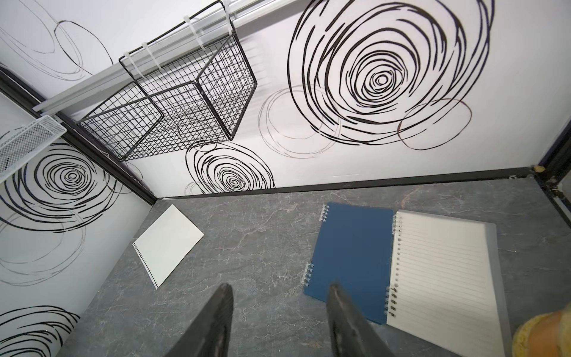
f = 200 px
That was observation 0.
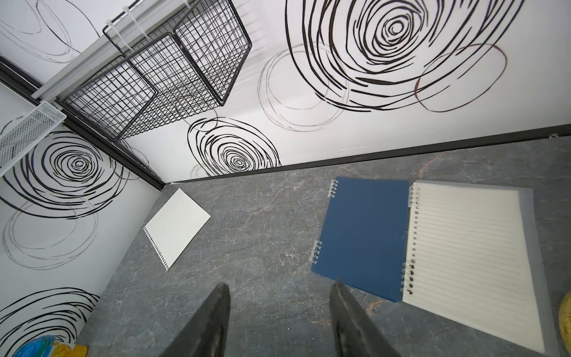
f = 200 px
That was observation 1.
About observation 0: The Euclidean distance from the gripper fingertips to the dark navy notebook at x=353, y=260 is 37.2 centimetres.
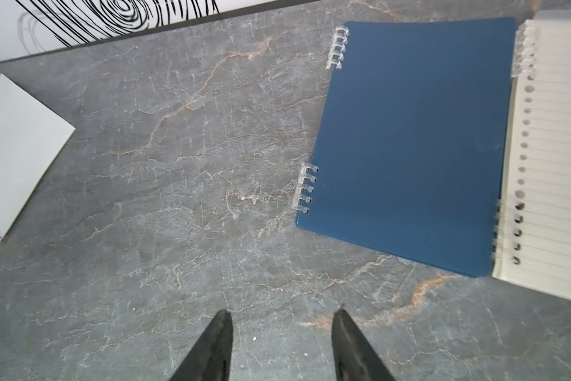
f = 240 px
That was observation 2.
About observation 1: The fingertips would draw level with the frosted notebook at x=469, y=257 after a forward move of 16.1 centimetres.
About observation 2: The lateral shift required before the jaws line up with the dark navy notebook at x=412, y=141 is 11.6 centimetres right.
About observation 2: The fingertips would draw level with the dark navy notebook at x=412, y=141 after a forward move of 14.6 centimetres.
